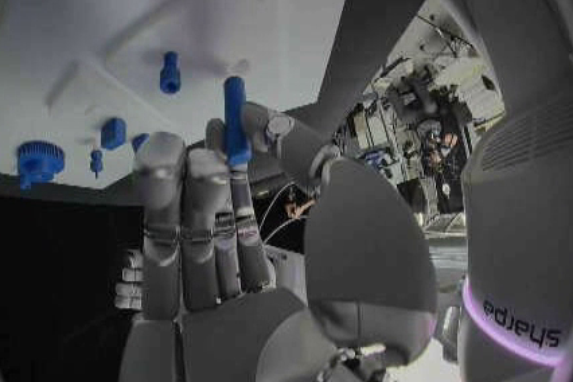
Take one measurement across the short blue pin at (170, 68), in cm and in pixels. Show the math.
True span ~ 2.3 cm
Edge pixels: (170, 51), (170, 94)
Span in the image = 94 - 51 = 43 px
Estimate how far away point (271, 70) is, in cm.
14.6
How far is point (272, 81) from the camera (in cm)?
16.1
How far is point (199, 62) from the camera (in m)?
0.110
